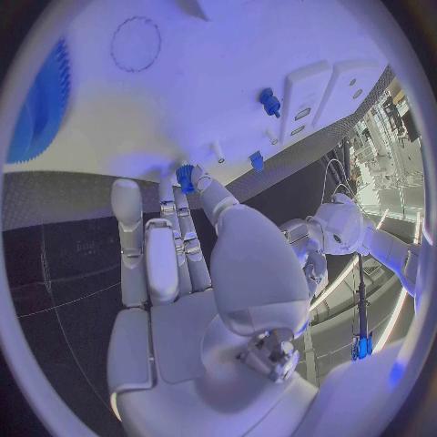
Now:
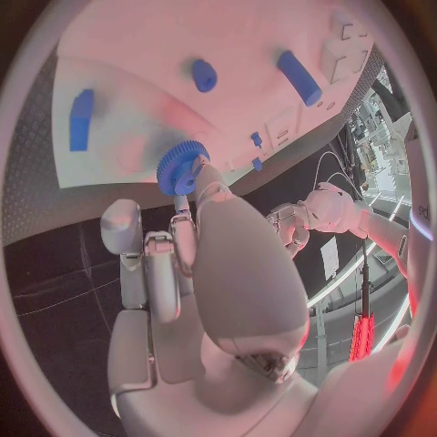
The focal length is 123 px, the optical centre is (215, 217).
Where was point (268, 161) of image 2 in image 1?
[270, 161]
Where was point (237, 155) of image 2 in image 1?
[234, 133]
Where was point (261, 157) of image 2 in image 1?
[265, 152]
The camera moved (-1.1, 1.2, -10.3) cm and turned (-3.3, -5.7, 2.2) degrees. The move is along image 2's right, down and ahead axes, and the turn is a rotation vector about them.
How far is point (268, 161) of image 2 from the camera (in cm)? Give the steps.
Same point in image 1: (270, 161)
Lens distortion: too large to triangulate
Depth by eye ≈ 34.2 cm
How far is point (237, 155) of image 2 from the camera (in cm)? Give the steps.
Same point in image 1: (234, 133)
Lens distortion: too large to triangulate
Depth by eye ≈ 22.0 cm
